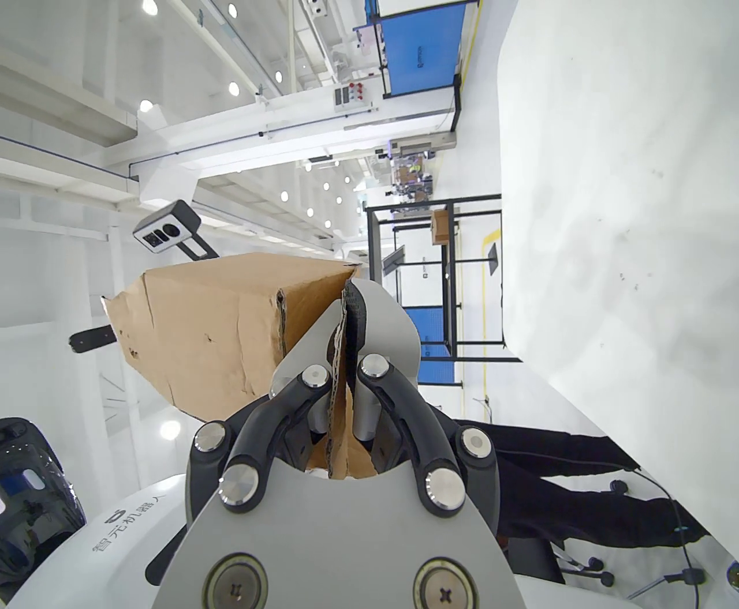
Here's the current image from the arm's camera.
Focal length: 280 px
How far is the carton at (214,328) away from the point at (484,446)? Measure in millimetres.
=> roughly 98 mm
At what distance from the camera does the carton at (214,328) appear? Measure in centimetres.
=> roughly 10.5 cm
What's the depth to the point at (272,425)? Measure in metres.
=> roughly 0.068 m
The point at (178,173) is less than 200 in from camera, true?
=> yes
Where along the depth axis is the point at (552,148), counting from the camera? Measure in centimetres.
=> roughly 35.0 cm
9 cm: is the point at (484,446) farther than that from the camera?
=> no
